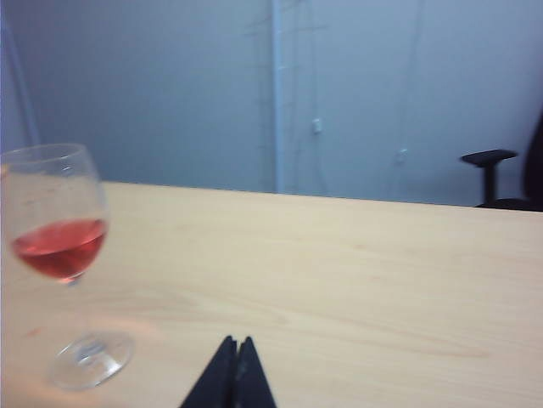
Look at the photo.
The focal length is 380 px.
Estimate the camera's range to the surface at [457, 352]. about 0.357 meters
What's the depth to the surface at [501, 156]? about 1.459 meters
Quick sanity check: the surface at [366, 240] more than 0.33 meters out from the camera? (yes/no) yes
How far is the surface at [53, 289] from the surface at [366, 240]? about 0.430 meters
